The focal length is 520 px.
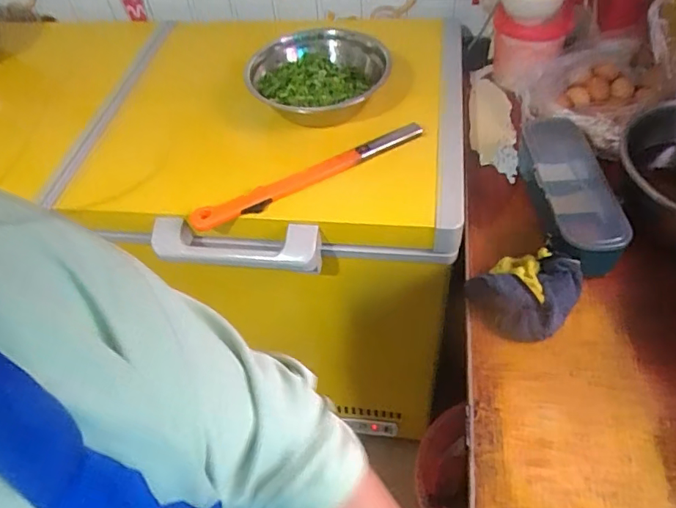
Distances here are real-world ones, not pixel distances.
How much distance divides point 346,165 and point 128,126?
2.952 ft

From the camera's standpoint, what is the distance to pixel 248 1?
1.080 metres

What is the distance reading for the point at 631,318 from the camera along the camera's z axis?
66.4cm

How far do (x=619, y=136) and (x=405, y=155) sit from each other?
339mm

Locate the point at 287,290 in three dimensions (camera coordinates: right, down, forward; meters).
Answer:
(-0.089, 0.065, 0.927)

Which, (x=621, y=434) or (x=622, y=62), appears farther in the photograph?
(x=622, y=62)

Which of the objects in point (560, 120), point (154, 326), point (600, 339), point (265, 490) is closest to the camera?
point (154, 326)

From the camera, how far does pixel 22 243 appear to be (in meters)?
0.212

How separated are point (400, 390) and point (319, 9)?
2.783 feet

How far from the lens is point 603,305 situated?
2.232 ft

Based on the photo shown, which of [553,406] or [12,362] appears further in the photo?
[553,406]

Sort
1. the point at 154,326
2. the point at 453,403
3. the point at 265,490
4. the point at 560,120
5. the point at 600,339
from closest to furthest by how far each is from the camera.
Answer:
1. the point at 154,326
2. the point at 265,490
3. the point at 600,339
4. the point at 560,120
5. the point at 453,403

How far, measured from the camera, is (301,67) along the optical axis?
88.8 cm

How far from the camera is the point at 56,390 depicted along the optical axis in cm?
20.1

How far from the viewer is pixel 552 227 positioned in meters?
0.693

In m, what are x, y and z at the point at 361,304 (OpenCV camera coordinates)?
(0.042, 0.088, 0.914)

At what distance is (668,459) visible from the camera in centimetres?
55.6

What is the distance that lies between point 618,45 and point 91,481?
0.987 meters

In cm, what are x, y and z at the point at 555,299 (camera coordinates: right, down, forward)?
(27.1, 5.6, 64.8)

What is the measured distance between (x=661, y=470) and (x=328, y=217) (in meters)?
0.494

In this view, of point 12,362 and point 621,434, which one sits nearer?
point 12,362

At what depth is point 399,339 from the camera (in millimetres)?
977

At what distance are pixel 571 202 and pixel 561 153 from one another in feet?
0.416
